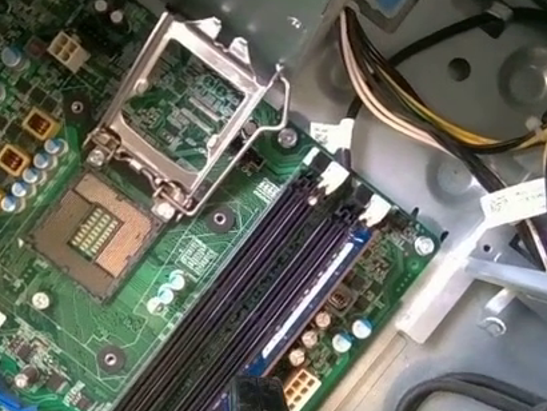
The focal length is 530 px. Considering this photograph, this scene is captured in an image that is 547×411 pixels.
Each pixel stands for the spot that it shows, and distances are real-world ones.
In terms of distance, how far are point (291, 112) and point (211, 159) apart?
0.159 feet

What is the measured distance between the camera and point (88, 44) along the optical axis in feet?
0.703

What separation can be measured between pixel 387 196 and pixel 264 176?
0.184ft

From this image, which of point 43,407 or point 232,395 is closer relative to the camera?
point 232,395

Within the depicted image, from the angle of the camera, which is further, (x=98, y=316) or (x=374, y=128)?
(x=374, y=128)

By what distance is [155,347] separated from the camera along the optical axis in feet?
0.710

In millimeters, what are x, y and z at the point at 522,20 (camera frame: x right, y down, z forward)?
(107, -79, 241)

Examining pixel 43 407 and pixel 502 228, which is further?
pixel 502 228

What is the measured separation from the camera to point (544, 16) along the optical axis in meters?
0.240

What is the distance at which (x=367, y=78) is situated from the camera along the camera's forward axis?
0.216 meters

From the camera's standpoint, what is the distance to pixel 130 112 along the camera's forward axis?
0.215 meters

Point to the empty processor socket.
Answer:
[92, 226]

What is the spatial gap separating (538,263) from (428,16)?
115 mm

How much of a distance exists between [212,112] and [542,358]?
0.600 feet

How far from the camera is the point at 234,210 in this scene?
22.0 cm

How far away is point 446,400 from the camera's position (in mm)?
244

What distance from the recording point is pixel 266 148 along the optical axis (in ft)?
0.724

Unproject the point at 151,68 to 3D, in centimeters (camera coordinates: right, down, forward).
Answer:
(-4.7, -5.2, 19.9)
